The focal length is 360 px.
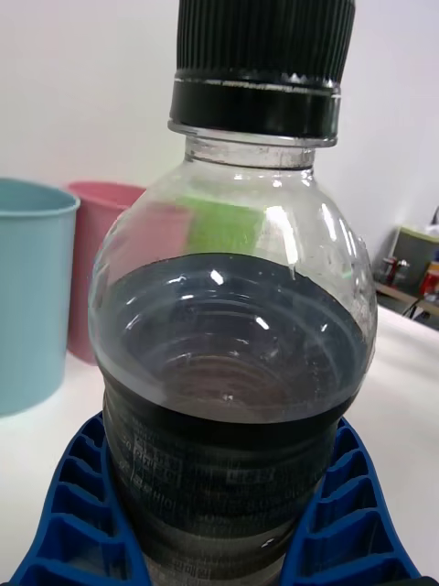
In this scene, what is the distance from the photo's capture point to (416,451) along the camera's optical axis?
45.8 centimetres

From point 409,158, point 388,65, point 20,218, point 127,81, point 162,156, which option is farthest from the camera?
point 409,158

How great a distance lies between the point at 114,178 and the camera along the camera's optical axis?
542 millimetres

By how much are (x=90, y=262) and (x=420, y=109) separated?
1.279m

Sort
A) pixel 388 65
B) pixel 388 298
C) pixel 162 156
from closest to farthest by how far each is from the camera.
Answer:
pixel 162 156, pixel 388 65, pixel 388 298

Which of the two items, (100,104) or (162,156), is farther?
(162,156)

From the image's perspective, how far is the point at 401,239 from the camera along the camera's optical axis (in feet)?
5.221

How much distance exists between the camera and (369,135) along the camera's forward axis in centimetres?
103.8

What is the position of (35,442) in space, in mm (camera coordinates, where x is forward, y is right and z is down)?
(357, -183, 148)

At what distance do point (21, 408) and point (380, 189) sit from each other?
1.268 m

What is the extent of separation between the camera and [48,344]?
38.2cm

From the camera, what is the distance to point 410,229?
5.260ft

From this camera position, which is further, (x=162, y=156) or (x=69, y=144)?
(x=162, y=156)

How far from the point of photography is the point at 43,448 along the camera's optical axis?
353 millimetres

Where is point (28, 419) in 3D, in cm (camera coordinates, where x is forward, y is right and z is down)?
(38.0, -20.2, 13.3)

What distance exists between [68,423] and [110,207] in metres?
0.239

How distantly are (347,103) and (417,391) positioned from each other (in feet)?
2.288

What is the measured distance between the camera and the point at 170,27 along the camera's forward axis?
1.655 ft

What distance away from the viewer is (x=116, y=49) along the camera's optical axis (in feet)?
1.534

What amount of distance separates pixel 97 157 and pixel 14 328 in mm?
285

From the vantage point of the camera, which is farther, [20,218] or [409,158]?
[409,158]

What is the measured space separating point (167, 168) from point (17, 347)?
0.381 metres

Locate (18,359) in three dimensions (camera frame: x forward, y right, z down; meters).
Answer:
(0.357, -0.200, 0.065)
